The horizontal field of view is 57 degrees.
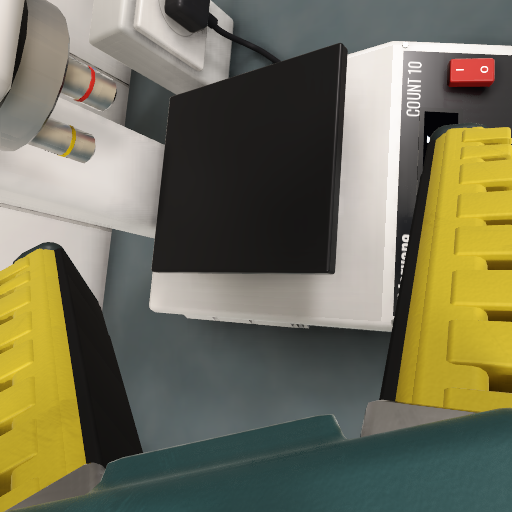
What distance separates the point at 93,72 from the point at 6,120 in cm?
4.4

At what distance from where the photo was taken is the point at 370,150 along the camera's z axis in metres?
0.318

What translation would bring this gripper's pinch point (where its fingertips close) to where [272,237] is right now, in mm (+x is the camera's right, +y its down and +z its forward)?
(13, -3, 147)

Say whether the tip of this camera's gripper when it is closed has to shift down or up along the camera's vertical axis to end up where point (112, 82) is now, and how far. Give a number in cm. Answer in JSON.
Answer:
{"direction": "up", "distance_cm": 7.1}

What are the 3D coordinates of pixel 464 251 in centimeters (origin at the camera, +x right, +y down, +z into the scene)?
(3.6, -0.1, 8.1)

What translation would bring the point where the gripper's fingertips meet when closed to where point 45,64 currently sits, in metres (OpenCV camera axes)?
(-0.080, -0.067, 0.042)

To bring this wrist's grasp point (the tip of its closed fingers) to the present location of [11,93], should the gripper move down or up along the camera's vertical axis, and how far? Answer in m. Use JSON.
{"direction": "up", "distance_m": 0.054}

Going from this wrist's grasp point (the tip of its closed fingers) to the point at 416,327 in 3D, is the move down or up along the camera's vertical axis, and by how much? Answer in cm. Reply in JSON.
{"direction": "down", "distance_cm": 2.0}

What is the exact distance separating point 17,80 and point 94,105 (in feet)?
0.132

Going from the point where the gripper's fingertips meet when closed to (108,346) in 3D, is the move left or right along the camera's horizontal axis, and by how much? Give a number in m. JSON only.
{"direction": "left", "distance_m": 0.038}

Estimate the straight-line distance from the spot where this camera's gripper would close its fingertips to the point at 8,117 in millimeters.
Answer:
114

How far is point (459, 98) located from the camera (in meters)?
0.312

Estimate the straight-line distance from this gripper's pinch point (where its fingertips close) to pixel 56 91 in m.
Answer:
0.109

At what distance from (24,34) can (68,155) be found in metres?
0.068

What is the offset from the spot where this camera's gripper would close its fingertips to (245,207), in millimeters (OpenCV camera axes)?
(-4, -23, 164)

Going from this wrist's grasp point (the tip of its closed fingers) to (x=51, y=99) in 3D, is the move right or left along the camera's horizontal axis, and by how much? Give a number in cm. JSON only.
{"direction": "left", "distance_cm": 8.0}

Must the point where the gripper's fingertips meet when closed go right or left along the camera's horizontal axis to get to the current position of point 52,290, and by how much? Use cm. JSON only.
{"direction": "left", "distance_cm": 4.8}

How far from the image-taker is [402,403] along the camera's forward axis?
60 mm

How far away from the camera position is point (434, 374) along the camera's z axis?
0.212ft

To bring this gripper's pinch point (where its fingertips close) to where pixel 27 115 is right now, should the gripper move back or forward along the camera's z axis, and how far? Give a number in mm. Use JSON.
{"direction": "forward", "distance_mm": 47}
